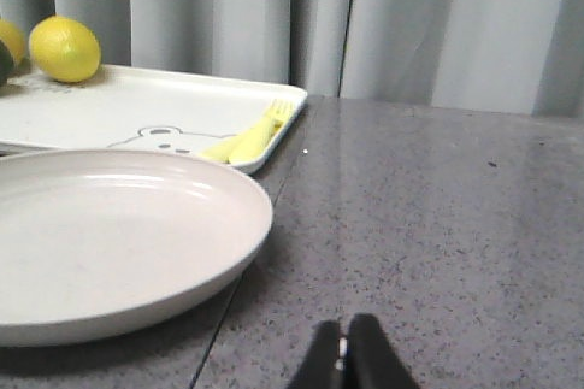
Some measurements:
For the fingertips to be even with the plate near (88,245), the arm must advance 20.2 centimetres.
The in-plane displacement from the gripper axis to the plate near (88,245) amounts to 14.5 centimetres left and 6.8 centimetres down.
